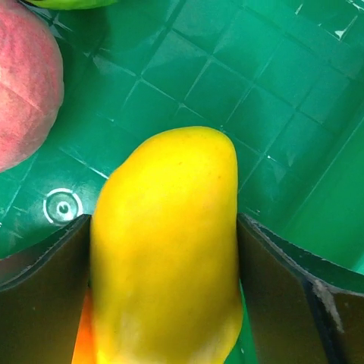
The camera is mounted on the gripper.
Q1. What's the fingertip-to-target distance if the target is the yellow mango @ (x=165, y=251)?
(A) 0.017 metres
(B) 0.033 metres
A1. (B) 0.033 metres

